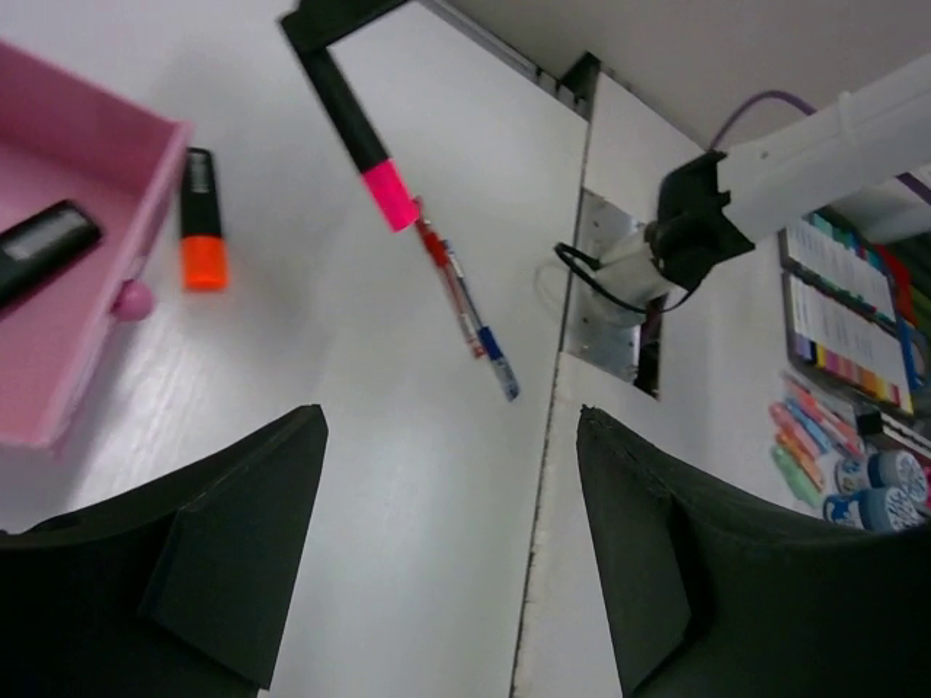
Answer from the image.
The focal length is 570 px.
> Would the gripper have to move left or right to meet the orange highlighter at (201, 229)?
Left
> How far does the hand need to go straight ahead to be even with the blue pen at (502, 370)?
0.218 meters
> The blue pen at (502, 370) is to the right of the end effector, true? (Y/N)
Y
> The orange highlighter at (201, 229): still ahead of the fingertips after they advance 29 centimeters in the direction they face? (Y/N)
N
